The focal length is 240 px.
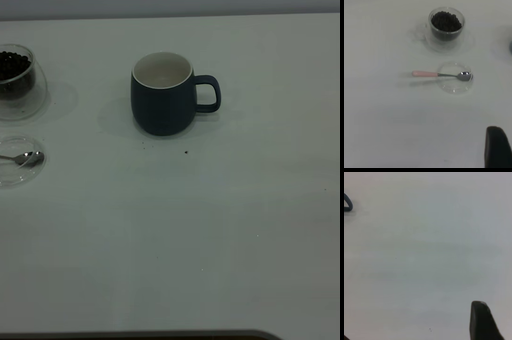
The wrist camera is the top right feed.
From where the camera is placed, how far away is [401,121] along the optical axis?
1.663ft

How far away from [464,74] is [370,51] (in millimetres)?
231

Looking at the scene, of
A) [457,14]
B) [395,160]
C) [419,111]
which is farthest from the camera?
[457,14]

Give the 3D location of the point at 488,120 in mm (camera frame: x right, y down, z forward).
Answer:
(131, 81, 518)

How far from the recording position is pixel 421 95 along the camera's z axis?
542 mm

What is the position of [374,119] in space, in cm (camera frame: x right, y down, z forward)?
(-10.9, 7.2, 50.8)

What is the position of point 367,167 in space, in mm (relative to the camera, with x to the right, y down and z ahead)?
(-110, 154, 457)

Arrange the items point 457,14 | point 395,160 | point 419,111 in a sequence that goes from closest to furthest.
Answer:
point 395,160, point 419,111, point 457,14

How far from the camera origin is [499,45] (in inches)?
25.00

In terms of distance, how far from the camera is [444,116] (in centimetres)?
51.9

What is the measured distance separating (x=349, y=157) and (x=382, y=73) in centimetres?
19.4

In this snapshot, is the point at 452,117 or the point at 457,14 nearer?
the point at 452,117

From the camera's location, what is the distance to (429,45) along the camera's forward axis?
2.035 ft

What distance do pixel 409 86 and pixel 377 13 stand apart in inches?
9.43

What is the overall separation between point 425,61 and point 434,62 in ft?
0.073

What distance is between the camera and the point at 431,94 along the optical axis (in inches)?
21.43

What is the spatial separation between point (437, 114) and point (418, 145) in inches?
3.14

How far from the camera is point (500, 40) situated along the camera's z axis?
2.107ft

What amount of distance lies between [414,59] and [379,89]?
0.114 metres

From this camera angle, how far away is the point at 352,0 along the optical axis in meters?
0.683

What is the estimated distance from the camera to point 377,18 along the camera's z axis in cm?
65.5

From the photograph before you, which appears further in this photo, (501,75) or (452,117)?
(501,75)
